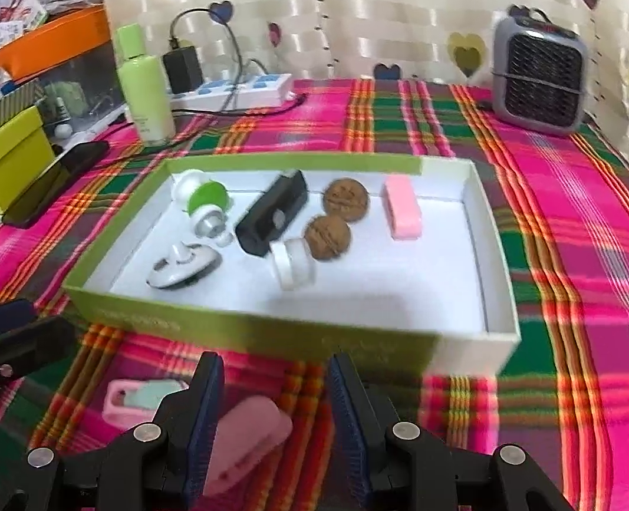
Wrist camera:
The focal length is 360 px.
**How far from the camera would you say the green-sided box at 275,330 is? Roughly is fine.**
0.16 m.

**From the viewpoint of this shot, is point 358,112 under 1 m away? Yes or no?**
Yes.

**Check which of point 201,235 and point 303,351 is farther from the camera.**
Point 201,235.

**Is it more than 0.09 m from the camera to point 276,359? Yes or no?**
Yes.

